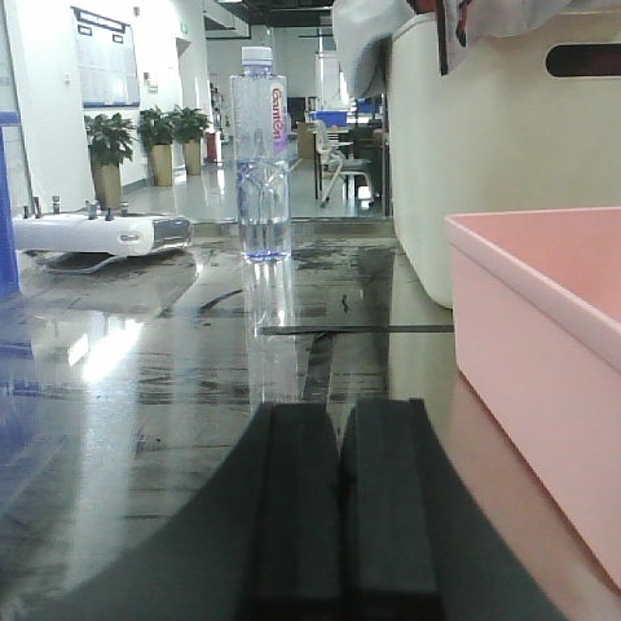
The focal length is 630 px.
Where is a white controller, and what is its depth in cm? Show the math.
Location: (97, 236)
Edges: (102, 252), (103, 216)
Apparent span = √((103 − 102)² + (252 − 216)²) = 36 px
True span ≈ 3.8 cm
Distance = focal length × true span ÷ apparent span = 630 × 3.8 ÷ 36 = 66.5 cm
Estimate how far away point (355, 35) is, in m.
0.594
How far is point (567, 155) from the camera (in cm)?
47.5
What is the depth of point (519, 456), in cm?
31.6
